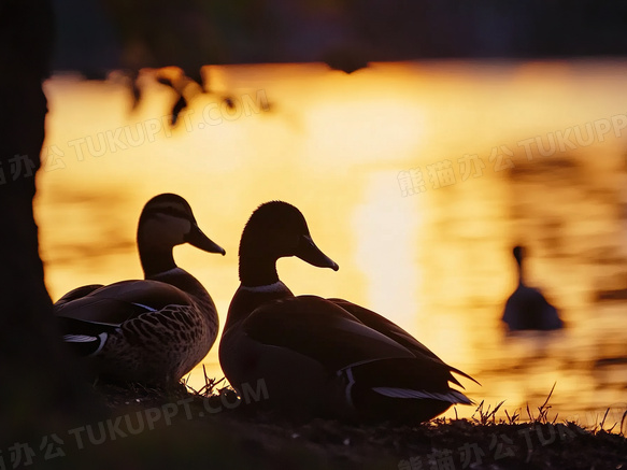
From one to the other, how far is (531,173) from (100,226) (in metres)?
18.0

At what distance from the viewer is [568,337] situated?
75.5ft

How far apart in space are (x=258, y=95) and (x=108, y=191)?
37.7 metres

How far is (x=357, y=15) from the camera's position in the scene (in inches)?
406

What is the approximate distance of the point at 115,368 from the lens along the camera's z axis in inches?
492

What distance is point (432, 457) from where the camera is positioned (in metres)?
10.2

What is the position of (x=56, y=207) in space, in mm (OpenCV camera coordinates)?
(-4621, -503, 42764)

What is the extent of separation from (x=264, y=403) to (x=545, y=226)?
26688 mm

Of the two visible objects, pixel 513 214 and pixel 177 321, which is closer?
pixel 177 321

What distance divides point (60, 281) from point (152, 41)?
18452mm

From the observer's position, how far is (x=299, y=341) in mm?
11016

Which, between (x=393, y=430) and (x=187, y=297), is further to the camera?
(x=187, y=297)

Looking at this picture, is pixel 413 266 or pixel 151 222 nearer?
pixel 151 222

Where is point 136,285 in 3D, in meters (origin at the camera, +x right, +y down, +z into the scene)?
(-0.97, 0.28, 12.96)

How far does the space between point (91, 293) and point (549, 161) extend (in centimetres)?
4629

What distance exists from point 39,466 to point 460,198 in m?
36.6

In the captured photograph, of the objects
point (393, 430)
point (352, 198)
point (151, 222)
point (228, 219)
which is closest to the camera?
point (393, 430)

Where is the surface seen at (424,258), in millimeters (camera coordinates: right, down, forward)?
(1485, 317, 31871)

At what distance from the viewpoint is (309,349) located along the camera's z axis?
10.9 m

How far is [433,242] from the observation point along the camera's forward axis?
113 ft

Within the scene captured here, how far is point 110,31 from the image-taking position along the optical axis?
9776mm

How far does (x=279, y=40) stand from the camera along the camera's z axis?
9.68m

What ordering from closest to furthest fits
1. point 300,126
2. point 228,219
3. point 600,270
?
point 300,126
point 600,270
point 228,219
